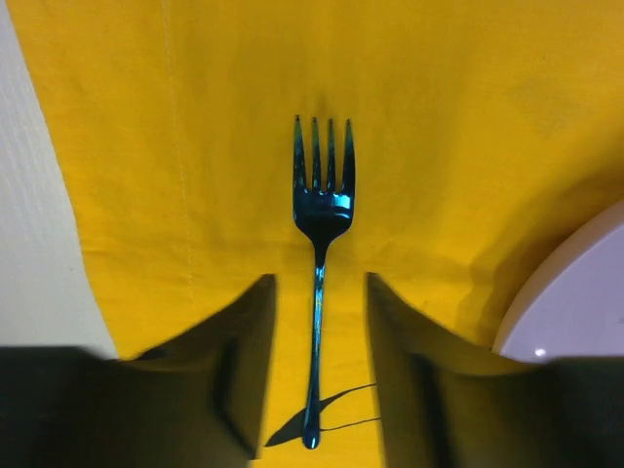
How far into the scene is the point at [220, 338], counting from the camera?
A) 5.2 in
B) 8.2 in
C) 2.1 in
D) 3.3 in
D
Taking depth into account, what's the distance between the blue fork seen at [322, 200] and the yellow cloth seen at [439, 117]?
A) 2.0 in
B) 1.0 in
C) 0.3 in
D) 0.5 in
A
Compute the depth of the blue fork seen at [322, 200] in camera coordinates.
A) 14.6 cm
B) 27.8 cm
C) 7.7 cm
A
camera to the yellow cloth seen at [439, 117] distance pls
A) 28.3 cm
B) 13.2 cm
B
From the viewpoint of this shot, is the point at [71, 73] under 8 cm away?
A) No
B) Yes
A
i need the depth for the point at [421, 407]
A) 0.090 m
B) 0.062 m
B
